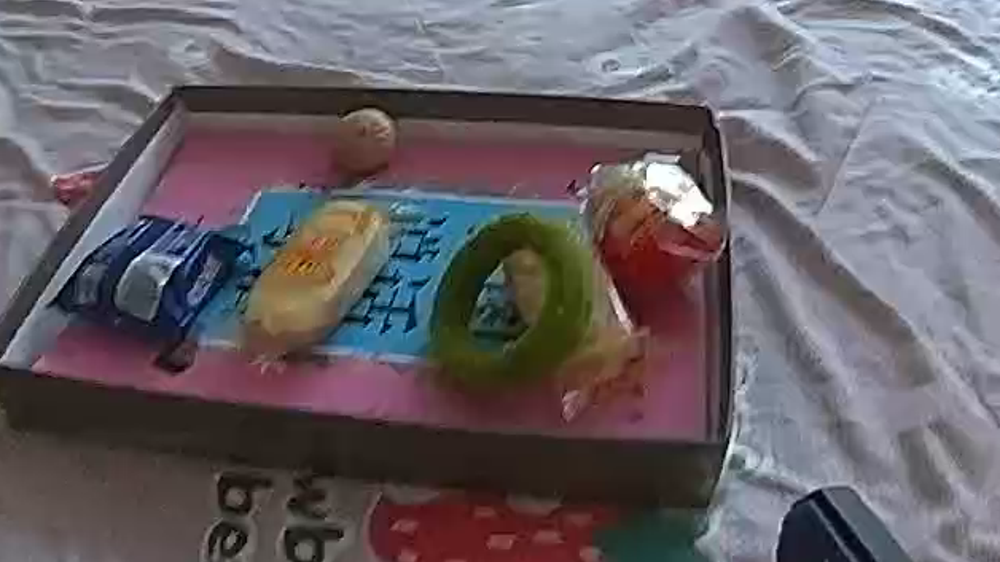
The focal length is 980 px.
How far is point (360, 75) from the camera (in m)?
0.59
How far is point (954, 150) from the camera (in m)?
0.48
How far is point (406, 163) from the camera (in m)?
0.53
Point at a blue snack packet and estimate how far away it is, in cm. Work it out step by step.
Pixel: (145, 285)
Edge pixels: (109, 329), (190, 223)
Apparent size = sqrt((190 - 109)^2 + (329 - 223)^2) = 133 px
Actual size ≈ 6.4 cm
Distance = focal length * actual size / apparent size = 980 * 6.4 / 133 = 47.2 cm
